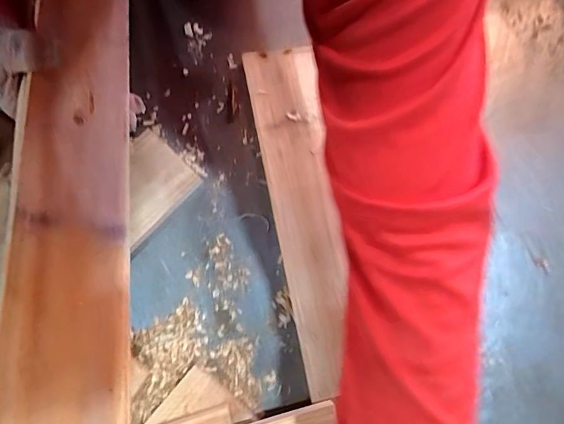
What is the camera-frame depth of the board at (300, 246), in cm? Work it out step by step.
Edge pixels: (270, 52), (336, 394)
Actual size across the view ≈ 35.2 cm
Size in the image = sqrt((336 - 270)^2 + (394 - 52)^2) = 348 px
Focal length ≈ 380 px
Distance = focal length * actual size / size in the image = 380 * 35.2 / 348 = 38.4 cm
